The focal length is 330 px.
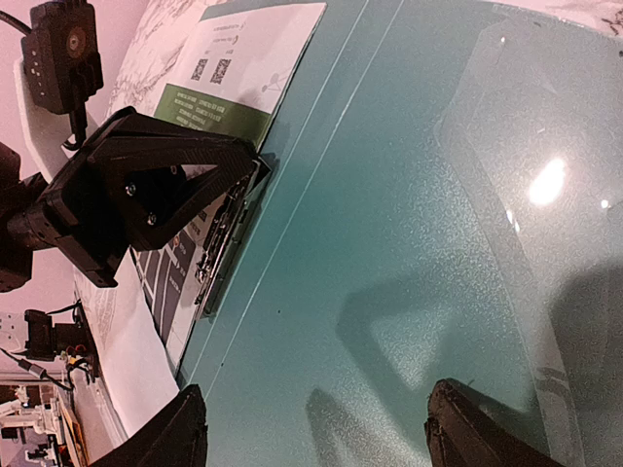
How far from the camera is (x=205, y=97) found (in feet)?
0.750

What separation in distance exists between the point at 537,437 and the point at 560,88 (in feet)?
0.355

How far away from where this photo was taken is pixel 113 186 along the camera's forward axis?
0.144m

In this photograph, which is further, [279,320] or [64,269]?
[64,269]

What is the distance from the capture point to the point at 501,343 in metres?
0.084

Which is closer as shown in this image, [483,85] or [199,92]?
[483,85]

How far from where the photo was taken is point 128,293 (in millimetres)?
294

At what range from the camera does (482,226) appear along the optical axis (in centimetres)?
9.4

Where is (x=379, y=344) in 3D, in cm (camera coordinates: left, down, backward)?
(-2.3, 4.0, -11.2)

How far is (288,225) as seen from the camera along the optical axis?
15.0cm

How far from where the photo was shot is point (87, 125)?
14.6 centimetres

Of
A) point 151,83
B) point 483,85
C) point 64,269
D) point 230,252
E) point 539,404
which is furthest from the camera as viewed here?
point 64,269

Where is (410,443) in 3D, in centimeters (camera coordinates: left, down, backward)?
(-3.4, 7.4, -9.7)

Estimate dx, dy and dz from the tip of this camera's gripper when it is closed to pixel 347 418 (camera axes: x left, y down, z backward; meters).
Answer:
(-0.012, 0.021, -0.023)

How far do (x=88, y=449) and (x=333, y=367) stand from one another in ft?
2.846

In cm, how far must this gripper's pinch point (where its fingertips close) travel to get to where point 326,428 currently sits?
4.1

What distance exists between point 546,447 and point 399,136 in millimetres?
118

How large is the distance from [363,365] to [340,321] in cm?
1.9

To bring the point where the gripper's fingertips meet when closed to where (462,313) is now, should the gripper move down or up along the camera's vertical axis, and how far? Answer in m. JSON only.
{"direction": "up", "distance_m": 0.027}

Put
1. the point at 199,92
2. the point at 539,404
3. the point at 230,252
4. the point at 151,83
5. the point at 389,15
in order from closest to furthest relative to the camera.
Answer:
1. the point at 539,404
2. the point at 389,15
3. the point at 230,252
4. the point at 199,92
5. the point at 151,83

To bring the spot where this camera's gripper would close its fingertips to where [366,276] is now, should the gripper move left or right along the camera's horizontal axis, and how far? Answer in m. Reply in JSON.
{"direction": "right", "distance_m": 0.018}

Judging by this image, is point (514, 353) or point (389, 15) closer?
point (514, 353)

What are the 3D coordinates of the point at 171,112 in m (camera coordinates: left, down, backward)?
(0.130, -0.110, -0.273)

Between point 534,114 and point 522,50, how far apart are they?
2.6 centimetres

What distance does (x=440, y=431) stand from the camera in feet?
0.266

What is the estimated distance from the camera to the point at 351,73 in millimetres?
137
